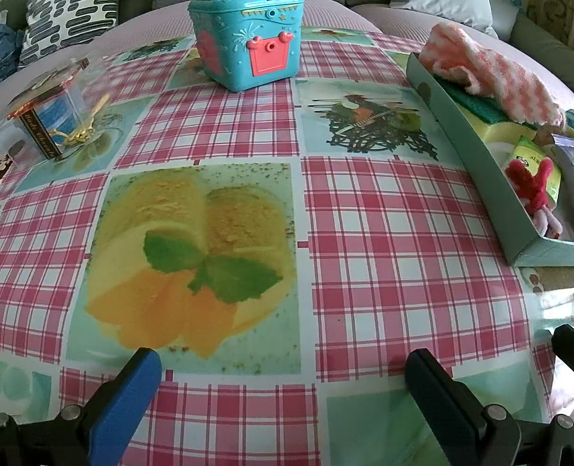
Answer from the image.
How far does the camera sit from the gold ribbon located at (80,134) in cm?
19
Give me the direct distance from the teal toy box located at (250,53) to the gold ribbon located at (80,134). I need it in cm.
16
Between the teal toy box located at (250,53) and the spot at (337,396), what's closest to the camera?
spot at (337,396)
Does the spot at (174,344) fall at a range of less than 20 cm from the camera?
yes
How far does the spot at (201,188) lie from the point of view of this shot in cm?
15
Can you tell if the spot at (438,182) is more than 28 cm away from the camera?
no
Find the distance between the spot at (245,32) and the camera. I need it in cm.
18
Identify the one closer to the camera: the spot at (131,90) or the spot at (80,397).
spot at (80,397)
